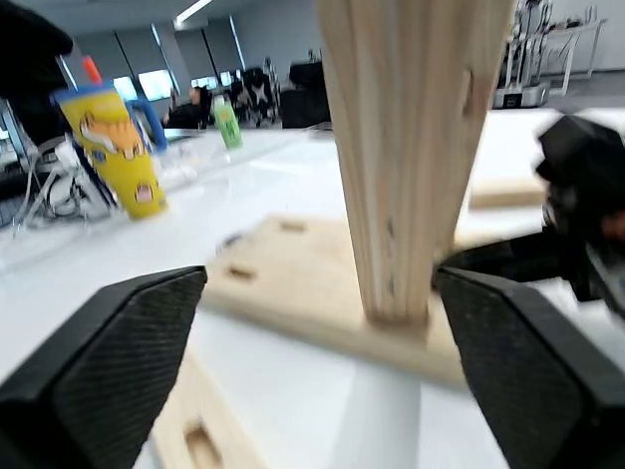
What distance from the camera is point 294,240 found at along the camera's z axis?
0.925 ft

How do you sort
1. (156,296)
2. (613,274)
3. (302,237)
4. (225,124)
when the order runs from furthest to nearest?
(225,124), (302,237), (613,274), (156,296)

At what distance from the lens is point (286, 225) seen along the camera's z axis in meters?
0.31

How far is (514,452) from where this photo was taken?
5.7 cm

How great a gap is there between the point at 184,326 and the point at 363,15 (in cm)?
10.1

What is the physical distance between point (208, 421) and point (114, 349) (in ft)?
0.43

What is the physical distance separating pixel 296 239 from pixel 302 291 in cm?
7.7

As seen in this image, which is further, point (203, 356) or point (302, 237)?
point (302, 237)

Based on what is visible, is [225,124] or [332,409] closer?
[332,409]

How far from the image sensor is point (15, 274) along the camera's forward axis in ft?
1.31

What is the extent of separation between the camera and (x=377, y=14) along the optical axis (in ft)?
0.29

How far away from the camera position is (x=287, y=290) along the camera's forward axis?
221 millimetres

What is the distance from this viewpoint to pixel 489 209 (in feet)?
0.98

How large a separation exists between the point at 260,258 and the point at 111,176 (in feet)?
1.17

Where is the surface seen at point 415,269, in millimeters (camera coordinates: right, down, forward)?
(51, 18, 148)

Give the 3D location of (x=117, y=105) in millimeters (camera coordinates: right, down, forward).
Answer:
(-289, -190, 465)

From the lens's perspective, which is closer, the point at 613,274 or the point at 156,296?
the point at 156,296

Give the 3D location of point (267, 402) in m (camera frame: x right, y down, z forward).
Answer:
(-0.025, 0.094, 0.164)

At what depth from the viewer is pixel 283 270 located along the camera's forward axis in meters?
0.24

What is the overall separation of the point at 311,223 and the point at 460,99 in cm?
21.5

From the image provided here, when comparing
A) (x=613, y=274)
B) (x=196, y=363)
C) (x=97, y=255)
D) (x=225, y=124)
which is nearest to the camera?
(x=613, y=274)

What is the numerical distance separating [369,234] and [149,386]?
0.344ft

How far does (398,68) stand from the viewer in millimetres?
96
